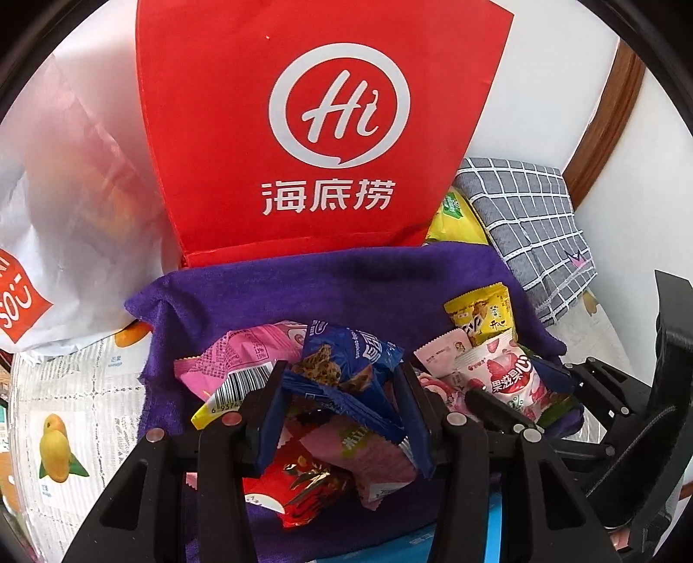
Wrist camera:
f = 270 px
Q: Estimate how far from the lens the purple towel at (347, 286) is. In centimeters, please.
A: 23.3
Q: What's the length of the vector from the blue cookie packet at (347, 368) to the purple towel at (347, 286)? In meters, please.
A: 0.128
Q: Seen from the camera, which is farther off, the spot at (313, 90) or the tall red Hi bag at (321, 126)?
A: tall red Hi bag at (321, 126)
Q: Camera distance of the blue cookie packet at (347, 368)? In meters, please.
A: 0.113
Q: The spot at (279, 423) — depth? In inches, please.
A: 3.4
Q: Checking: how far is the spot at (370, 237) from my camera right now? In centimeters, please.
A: 22.2
